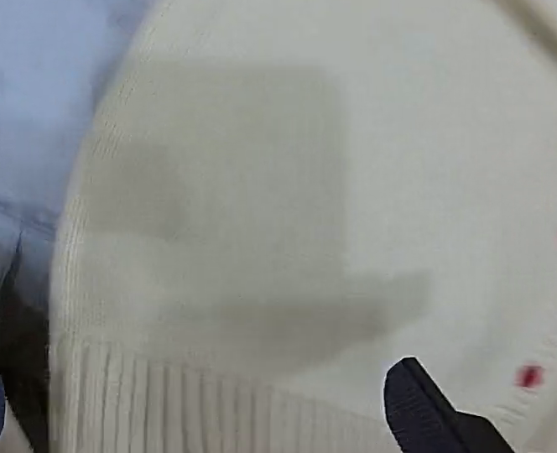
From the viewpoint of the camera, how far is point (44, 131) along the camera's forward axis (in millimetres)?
171

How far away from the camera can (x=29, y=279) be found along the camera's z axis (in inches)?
6.53

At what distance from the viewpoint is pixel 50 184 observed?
0.170m

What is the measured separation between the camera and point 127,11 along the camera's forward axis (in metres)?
0.189

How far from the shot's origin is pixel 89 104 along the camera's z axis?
0.179 metres

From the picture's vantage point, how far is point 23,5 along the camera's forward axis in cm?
17.1

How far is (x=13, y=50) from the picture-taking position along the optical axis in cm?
16.8

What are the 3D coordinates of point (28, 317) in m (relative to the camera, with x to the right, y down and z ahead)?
(-0.086, 0.033, 0.164)

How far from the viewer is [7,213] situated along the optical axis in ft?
0.534

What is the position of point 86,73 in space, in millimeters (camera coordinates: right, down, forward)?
(-71, -58, 180)

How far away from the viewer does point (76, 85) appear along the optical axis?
7.00 inches

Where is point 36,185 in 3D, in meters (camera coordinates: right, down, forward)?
(-0.085, -0.014, 0.168)
